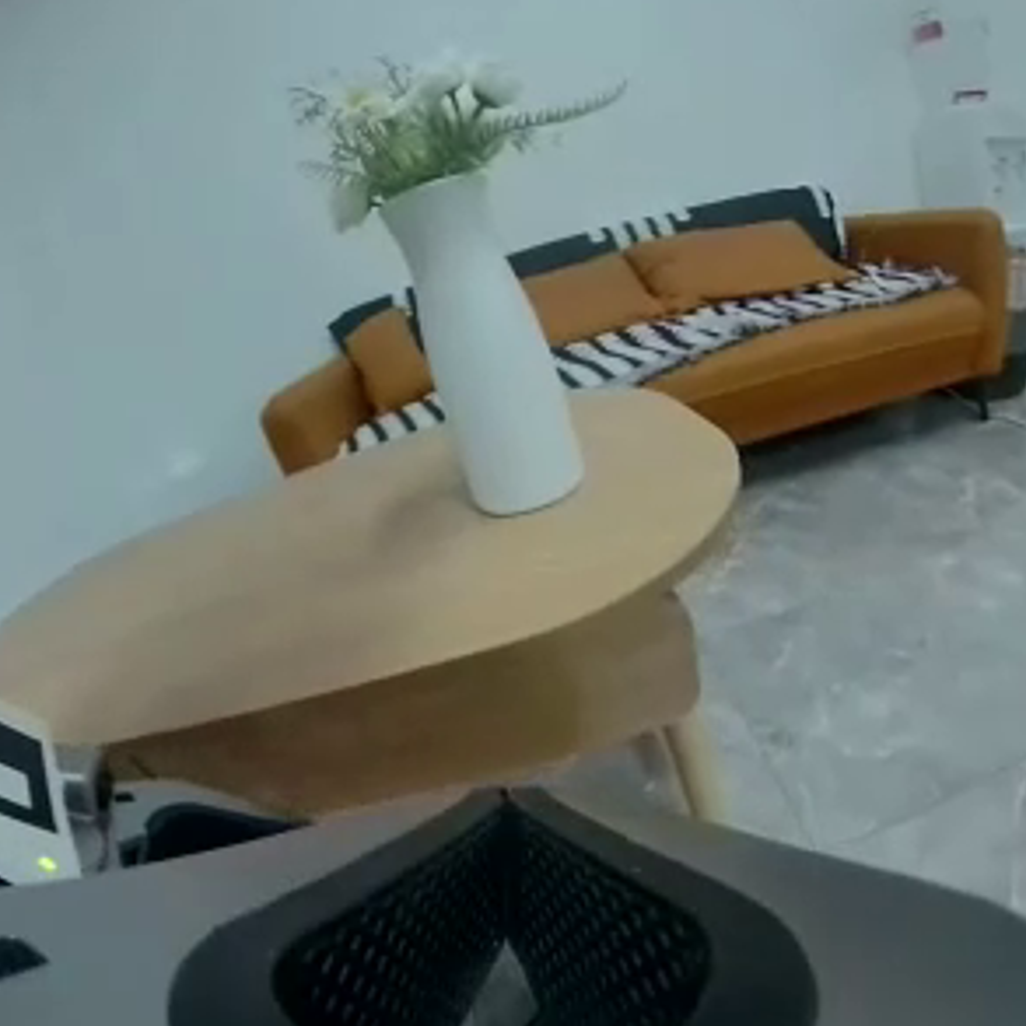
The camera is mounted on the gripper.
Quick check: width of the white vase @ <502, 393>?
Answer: 7.7 cm
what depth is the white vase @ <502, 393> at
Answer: 35.1 cm
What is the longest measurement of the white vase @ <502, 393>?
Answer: 22.7 cm
